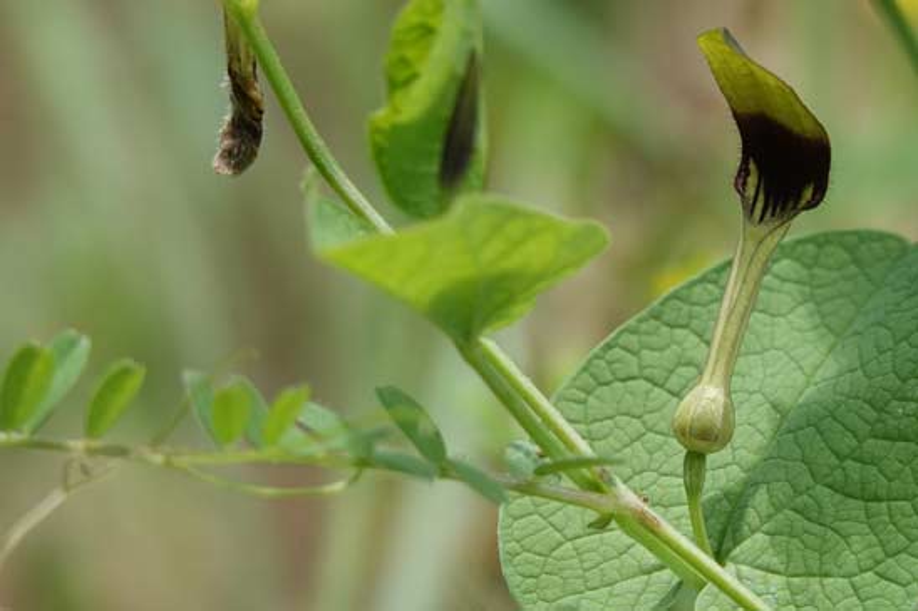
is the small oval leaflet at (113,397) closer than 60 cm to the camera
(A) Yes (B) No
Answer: A
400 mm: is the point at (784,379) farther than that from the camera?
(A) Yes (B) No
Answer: B
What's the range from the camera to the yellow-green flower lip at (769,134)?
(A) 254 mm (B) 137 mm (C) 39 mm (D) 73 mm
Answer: A
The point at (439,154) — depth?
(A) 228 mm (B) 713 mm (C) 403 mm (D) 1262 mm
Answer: A
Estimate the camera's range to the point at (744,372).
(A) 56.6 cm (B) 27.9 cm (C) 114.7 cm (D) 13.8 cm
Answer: B
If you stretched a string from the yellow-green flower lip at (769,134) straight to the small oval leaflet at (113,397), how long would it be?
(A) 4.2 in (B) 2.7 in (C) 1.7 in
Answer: B
